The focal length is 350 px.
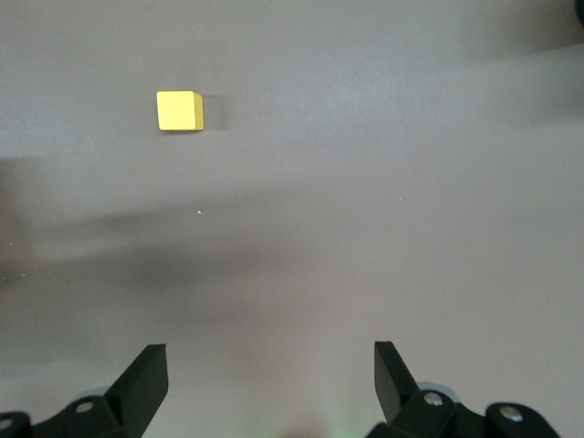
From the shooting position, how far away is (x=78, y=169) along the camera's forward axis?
53.5cm

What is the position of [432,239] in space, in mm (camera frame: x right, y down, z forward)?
(219, 30, 557)

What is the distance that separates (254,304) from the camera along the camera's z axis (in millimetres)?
583

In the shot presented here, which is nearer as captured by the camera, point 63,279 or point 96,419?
point 96,419

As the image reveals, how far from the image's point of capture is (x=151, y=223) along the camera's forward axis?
1.817 feet

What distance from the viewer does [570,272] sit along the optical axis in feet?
1.860

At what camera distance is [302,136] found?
52.3 centimetres

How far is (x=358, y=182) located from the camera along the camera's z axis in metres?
0.537

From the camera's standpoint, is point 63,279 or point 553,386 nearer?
point 63,279

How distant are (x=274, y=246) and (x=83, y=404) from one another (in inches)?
18.11

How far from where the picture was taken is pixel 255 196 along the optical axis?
54.3 cm

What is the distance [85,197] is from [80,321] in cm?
21.5

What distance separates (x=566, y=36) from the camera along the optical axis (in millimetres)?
491

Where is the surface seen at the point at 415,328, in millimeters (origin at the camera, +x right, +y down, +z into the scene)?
(204, 181, 591)

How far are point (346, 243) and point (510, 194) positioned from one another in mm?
263

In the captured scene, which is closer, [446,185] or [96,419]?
[96,419]

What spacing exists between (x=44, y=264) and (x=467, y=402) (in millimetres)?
761

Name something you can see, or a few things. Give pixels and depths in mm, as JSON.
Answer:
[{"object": "block", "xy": [180, 109], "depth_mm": 467}]
